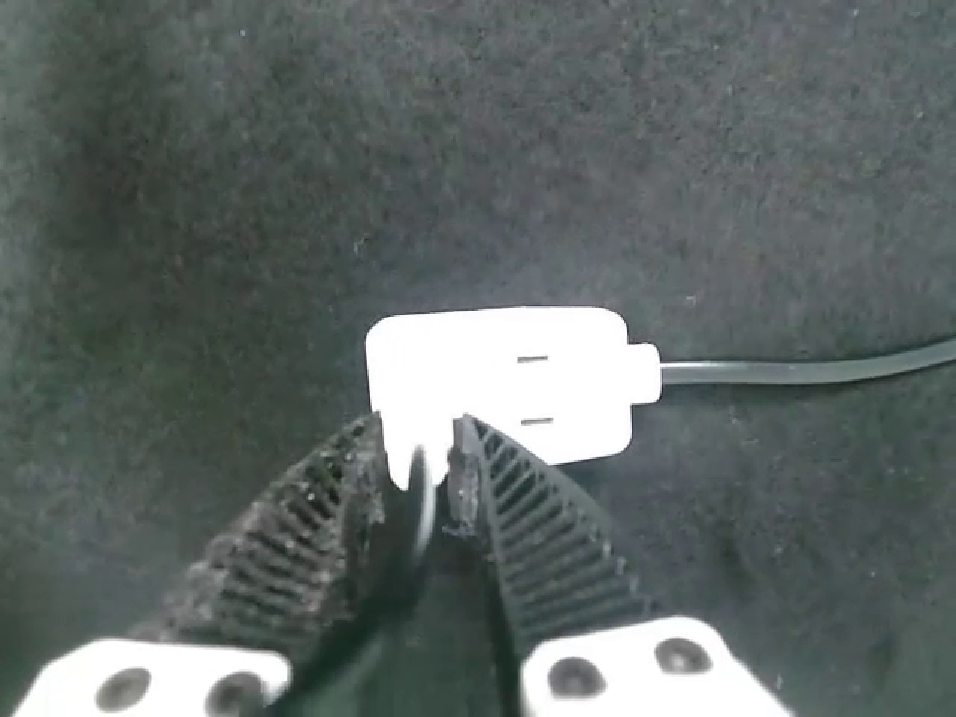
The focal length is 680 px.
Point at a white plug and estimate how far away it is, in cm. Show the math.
Pixel: (556, 377)
Edge pixels: (373, 407), (659, 360)
Size in the image = √((659 − 373)² + (407 − 360)²) = 290 px
Physical size ≈ 5.8 cm
Distance from the camera = focal length × physical size ÷ size in the image = 680 × 5.8 ÷ 290 = 13.6 cm
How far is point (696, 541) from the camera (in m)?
0.144
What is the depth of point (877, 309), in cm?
13.8
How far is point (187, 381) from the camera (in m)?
0.138
